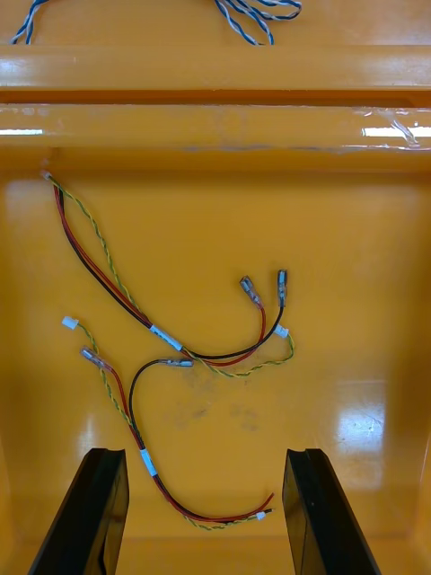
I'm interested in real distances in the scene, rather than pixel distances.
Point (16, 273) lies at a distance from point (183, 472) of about 7 inches.
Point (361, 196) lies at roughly 8 inches from the camera.
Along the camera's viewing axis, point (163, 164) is 7 inches out.
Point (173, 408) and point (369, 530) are 7 inches apart.
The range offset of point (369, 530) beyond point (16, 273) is 2 inches.
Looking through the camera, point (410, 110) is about 5 inches away.
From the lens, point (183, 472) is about 10 inches away.
